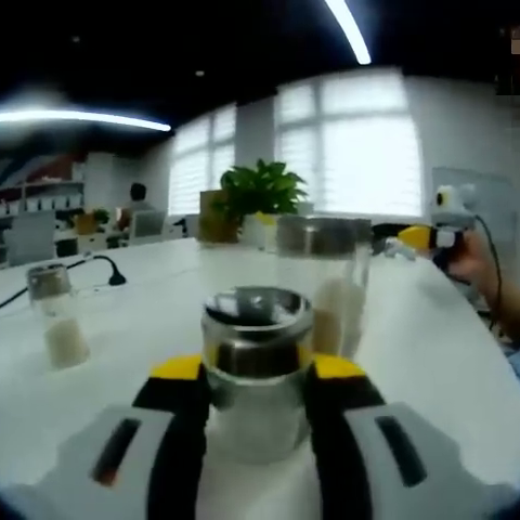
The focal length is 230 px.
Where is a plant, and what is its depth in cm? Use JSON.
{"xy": [268, 189], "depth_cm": 88.6}
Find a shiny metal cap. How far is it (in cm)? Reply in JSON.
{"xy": [256, 327], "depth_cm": 7.0}
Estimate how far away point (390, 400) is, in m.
0.12
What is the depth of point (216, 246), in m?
0.92
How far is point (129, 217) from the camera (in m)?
2.28
